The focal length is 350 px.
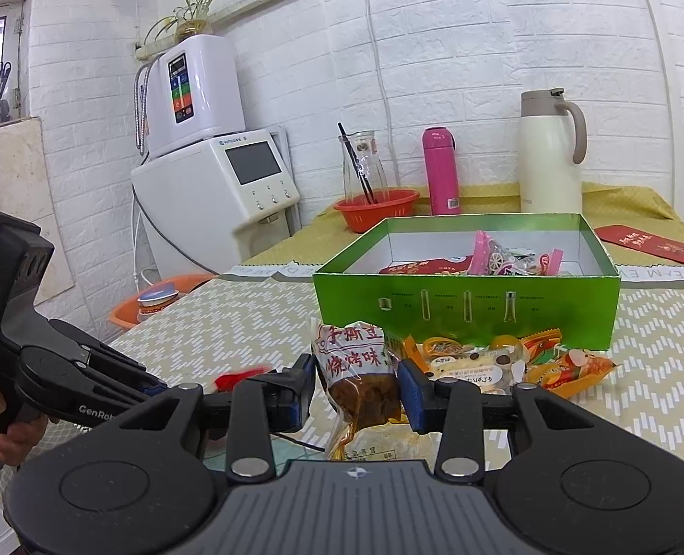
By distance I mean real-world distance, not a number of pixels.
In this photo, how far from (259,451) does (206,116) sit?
0.874 meters

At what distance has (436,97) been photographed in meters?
0.710

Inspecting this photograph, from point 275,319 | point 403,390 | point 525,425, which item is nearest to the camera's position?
point 525,425

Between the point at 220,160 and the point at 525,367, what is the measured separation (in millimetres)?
746

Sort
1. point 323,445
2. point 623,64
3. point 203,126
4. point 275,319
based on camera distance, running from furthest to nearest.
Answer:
point 203,126
point 623,64
point 275,319
point 323,445

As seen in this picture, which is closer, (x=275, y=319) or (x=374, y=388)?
(x=374, y=388)

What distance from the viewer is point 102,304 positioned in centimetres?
93.7

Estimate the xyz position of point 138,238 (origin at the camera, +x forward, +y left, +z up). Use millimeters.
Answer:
(1035, 667, 126)

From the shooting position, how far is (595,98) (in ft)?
1.774

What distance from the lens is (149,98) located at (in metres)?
0.807

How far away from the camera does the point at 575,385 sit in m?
0.191

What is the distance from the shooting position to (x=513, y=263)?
27.7 centimetres

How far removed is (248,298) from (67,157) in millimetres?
846

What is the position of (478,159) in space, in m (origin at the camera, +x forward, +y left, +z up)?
(0.724, -0.302, 0.263)

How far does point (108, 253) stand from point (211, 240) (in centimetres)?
41.6

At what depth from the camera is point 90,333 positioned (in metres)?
0.895

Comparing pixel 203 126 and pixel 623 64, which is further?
pixel 203 126

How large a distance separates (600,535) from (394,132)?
0.851 m

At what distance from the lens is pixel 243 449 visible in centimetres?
6.3

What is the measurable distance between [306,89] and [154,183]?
0.491m

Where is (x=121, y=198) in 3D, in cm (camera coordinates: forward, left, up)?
(97.9, 71.6, 25.4)

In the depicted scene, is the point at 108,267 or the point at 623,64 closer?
the point at 623,64

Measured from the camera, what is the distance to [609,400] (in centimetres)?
19.2
